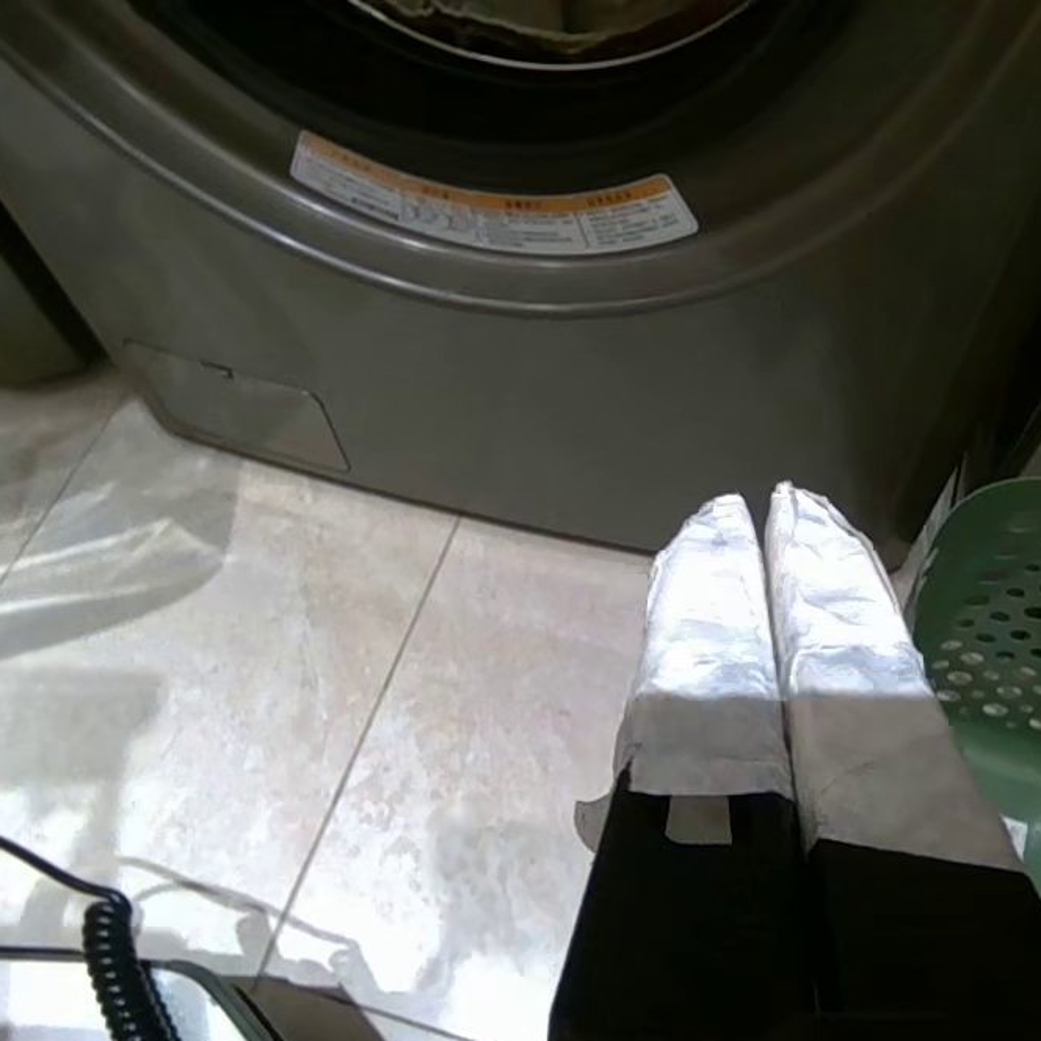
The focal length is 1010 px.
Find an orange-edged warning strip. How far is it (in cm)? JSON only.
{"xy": [491, 210], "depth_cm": 58.8}
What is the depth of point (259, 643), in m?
0.834
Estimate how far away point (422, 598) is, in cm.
85.8
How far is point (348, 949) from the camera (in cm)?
72.6
